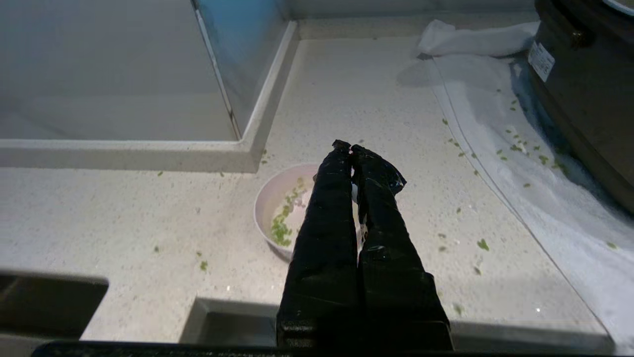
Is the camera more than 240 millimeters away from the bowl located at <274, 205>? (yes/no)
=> yes
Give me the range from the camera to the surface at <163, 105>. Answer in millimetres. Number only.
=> 395
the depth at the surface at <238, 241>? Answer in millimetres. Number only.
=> 375
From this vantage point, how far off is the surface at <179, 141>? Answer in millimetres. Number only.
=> 436
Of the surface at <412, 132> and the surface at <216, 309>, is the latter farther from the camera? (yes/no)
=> no
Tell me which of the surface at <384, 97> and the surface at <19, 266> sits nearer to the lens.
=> surface at <19, 266>
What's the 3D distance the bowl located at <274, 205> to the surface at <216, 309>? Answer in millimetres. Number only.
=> 128
